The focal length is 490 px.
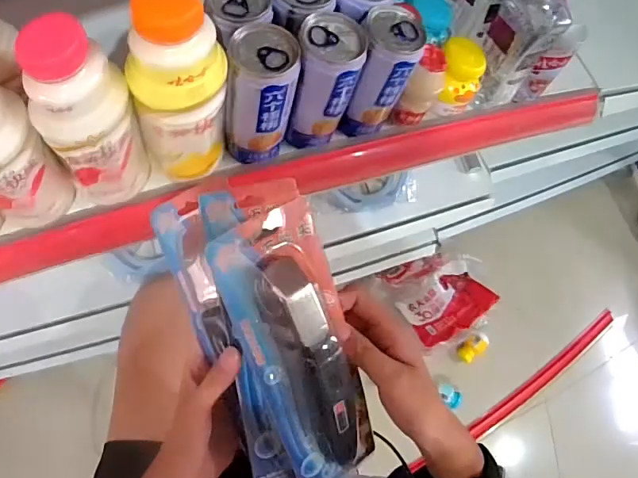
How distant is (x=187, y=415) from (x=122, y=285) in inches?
17.35

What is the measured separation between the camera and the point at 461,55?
41.3 cm

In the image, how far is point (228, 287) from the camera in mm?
274

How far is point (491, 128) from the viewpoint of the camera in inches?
21.43

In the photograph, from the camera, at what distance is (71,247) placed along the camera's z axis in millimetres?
451

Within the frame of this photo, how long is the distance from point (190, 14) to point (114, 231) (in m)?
0.30

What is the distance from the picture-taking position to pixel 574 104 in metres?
0.56

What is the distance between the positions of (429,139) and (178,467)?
1.314 ft

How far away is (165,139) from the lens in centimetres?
33.0

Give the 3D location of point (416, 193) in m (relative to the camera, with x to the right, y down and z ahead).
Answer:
(0.169, -0.077, 0.824)

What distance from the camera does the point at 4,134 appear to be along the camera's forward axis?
0.819 feet

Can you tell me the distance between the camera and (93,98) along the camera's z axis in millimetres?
253

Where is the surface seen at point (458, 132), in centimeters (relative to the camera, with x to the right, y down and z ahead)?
(16.1, -11.6, 52.6)

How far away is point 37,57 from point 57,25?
0.072 feet

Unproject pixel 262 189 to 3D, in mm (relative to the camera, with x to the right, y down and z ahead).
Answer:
(-40, -35, 346)

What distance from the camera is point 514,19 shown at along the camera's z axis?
38.6 cm
